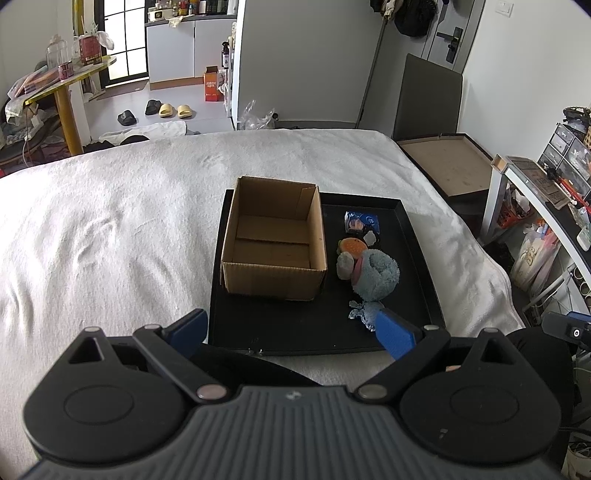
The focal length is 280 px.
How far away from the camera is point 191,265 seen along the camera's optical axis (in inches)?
18.30

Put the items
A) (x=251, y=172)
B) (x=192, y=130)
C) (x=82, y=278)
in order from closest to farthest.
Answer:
(x=82, y=278), (x=251, y=172), (x=192, y=130)

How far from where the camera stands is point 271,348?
1.275 ft

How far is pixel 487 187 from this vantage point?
771 millimetres

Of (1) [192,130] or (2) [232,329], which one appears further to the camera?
(1) [192,130]

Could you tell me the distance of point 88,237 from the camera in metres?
0.482

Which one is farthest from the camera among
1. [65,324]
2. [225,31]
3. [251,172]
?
[225,31]

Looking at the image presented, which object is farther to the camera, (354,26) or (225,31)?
(225,31)

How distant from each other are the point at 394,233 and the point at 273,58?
1391 millimetres

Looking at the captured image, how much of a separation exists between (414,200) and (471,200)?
10.18 inches

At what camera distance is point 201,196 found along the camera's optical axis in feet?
1.953

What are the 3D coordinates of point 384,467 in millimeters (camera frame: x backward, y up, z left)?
(-36, -41, -17)

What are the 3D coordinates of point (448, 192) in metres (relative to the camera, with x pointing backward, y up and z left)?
(-0.756, 0.166, -0.496)

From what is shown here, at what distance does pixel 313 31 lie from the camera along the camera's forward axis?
50.40 inches

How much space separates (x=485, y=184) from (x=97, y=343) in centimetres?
107.1

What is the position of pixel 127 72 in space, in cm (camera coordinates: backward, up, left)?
(-225.3, 198.0, 188.7)

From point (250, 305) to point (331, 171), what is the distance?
0.448 meters

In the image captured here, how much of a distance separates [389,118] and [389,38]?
567 mm

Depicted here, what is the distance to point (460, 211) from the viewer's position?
0.729 meters

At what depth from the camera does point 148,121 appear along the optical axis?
1709 mm

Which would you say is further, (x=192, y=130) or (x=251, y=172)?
(x=192, y=130)

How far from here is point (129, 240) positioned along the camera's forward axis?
19.18 inches

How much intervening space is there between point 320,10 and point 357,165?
48.33 inches
